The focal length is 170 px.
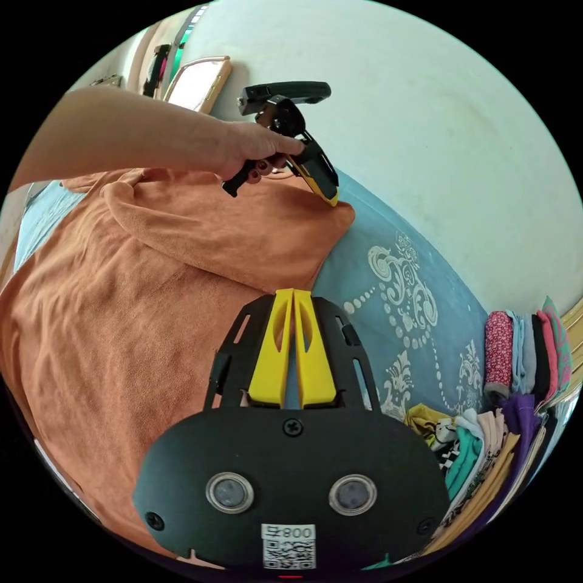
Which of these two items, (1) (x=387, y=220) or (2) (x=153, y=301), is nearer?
(2) (x=153, y=301)

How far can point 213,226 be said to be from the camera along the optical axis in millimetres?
209

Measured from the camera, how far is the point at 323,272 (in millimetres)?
249

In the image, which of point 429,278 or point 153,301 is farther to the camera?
point 429,278

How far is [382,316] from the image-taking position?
25.0 cm

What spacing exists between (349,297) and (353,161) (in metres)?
0.49

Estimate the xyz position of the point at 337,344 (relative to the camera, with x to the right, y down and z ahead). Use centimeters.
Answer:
(2.2, 2.4, 7.9)

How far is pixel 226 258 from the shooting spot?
0.645 feet

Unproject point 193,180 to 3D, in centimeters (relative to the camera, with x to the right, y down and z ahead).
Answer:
(-17.5, -20.3, 22.7)

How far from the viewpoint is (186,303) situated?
163 millimetres

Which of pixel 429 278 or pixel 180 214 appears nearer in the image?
pixel 180 214

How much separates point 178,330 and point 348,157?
0.63 meters

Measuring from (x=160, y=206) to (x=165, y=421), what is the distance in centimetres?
28.5

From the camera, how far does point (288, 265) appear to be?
0.711 feet

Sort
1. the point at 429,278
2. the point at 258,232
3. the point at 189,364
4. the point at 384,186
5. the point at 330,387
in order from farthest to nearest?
the point at 384,186 > the point at 429,278 > the point at 258,232 > the point at 189,364 > the point at 330,387

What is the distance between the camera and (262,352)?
0.245 ft

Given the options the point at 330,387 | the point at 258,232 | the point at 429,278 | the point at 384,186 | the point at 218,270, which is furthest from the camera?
the point at 384,186

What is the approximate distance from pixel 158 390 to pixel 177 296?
10.1 cm

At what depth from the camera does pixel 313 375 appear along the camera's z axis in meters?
0.07

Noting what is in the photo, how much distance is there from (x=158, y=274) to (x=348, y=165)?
1.964 feet

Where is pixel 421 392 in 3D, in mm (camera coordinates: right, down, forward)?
(221, 165, 212)

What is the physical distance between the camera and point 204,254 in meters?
0.19

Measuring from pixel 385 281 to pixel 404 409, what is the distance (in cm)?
22.3
